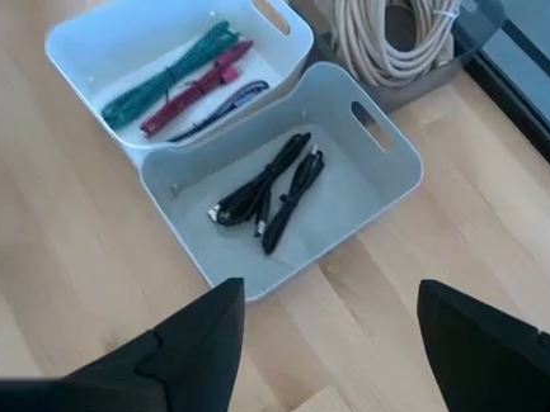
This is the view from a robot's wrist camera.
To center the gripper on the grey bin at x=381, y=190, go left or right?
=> right
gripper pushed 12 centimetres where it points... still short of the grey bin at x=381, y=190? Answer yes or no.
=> Yes.
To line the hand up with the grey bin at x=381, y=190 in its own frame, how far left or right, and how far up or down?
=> Right: 6.9 centimetres; down: 5.1 centimetres.
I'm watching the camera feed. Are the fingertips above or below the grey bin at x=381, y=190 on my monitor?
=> Below.
